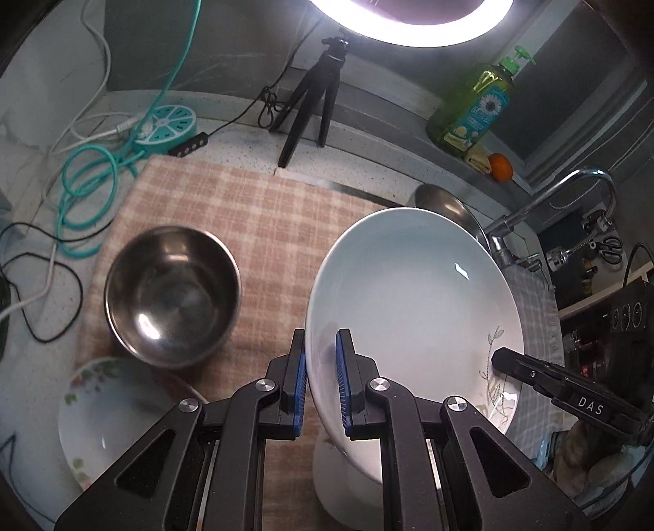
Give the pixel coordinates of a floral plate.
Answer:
(102, 416)

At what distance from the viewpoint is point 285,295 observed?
24.1cm

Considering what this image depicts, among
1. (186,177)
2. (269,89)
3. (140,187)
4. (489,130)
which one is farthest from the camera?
(489,130)

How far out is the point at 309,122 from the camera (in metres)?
0.37

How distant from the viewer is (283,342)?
8.72 inches

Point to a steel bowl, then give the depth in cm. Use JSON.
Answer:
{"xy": [171, 294], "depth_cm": 18.6}

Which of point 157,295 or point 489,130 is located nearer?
point 157,295

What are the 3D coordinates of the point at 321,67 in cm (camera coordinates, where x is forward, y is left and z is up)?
(24.0, 0.1, 25.7)

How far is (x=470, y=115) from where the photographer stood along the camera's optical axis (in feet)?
1.04

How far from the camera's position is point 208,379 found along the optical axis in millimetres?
188

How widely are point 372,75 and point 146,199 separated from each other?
0.45 m

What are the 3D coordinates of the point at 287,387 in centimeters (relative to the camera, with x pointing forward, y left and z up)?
(7.6, 1.2, -3.8)

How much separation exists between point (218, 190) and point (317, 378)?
0.24 metres

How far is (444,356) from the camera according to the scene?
0.15m

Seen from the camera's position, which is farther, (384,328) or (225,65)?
(225,65)

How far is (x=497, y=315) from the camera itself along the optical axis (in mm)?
165

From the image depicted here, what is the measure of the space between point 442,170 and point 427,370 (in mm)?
439

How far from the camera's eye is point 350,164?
16.28 inches

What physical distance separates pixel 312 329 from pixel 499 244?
43.3cm
